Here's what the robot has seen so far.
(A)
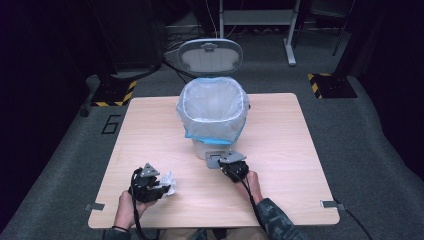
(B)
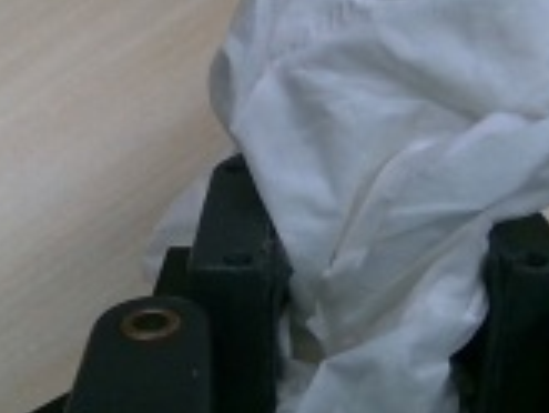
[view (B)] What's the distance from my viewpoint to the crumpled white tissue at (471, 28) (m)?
It's about 0.090 m away.
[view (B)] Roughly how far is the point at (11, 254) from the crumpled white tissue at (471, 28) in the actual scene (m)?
Best guess: 0.116 m.
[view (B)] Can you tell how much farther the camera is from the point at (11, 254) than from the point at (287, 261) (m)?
Around 0.073 m deeper.
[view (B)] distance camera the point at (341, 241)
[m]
Approximately 0.090 m.
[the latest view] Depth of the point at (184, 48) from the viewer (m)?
Depth: 0.179 m.
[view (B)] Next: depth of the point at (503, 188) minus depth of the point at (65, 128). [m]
Looks like -0.086 m.
